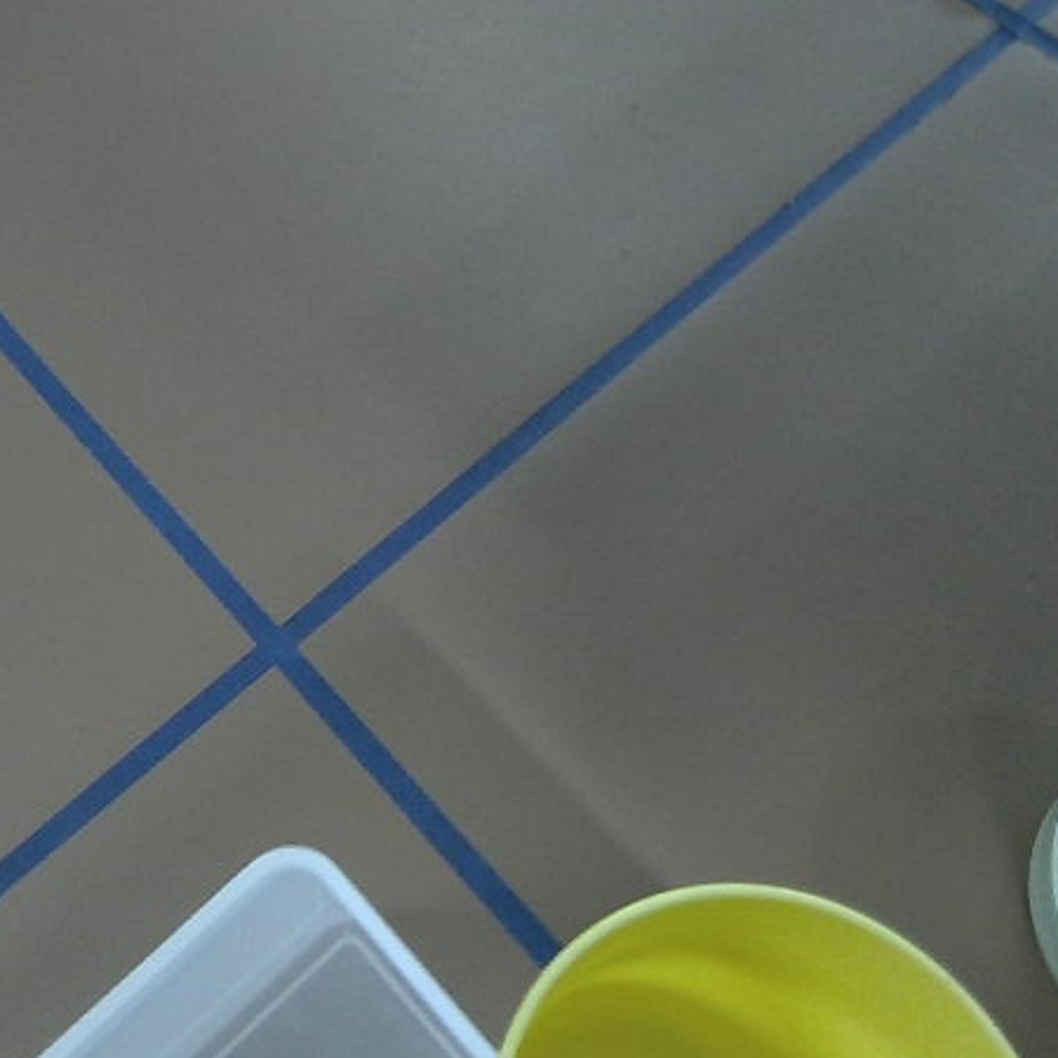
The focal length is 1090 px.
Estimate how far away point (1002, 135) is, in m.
0.437
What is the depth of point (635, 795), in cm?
36.3
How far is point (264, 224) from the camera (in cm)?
45.5
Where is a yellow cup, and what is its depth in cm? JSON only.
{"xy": [713, 1005], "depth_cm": 21.3}
